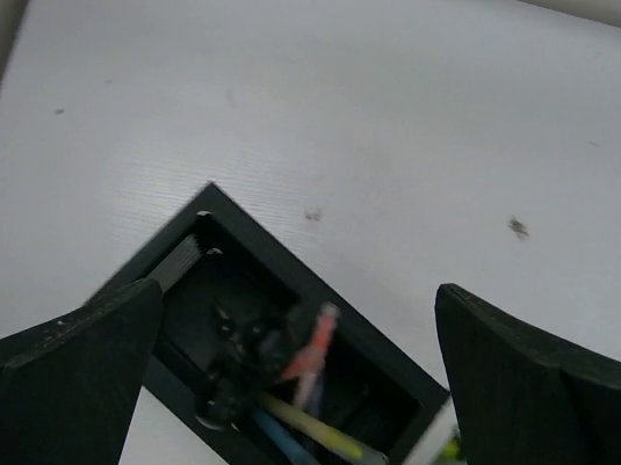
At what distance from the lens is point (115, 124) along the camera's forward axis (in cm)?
39.7

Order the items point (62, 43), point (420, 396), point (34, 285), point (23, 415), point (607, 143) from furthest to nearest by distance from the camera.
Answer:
point (607, 143) > point (62, 43) > point (34, 285) > point (420, 396) > point (23, 415)

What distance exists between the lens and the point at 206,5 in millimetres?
436

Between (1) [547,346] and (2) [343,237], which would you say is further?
(2) [343,237]

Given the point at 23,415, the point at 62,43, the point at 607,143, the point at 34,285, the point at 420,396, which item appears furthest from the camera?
the point at 607,143

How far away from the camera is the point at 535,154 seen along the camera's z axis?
17.69 inches

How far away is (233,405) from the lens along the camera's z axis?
23.6 centimetres

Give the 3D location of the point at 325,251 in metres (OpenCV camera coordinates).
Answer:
(0.013, 0.016, 0.397)

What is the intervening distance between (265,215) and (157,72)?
0.165 metres

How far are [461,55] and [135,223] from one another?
35.8 centimetres

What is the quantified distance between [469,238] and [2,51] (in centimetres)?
46.0

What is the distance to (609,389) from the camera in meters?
0.064

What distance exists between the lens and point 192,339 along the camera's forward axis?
0.361 metres

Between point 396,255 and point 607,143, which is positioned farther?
point 607,143

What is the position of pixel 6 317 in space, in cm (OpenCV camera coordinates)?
(-23.6, 6.6, 34.9)

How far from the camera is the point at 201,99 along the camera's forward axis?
1.356 ft

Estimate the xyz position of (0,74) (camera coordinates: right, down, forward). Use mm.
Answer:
(-275, -140, 401)

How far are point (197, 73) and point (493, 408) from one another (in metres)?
0.396

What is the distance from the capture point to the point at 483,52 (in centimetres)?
46.8

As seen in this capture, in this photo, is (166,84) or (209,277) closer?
(209,277)

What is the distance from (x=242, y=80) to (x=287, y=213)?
0.134 m

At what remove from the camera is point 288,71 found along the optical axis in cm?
43.2

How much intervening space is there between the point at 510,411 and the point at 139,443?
1.071ft
